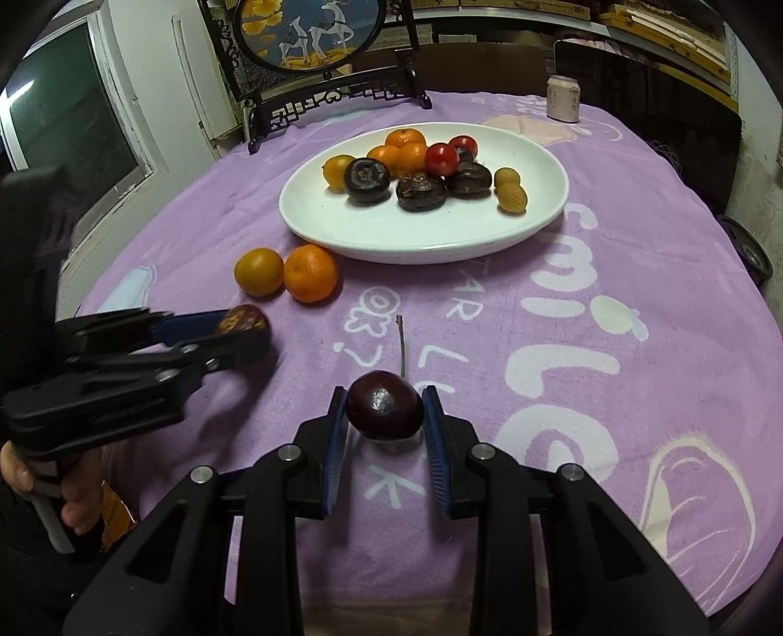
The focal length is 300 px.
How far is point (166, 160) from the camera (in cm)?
95.9
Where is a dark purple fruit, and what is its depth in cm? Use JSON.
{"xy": [384, 407], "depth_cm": 10.6}
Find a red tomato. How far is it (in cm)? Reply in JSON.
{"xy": [441, 160], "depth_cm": 21.3}
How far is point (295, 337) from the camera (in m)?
0.184
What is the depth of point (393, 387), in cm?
11.0
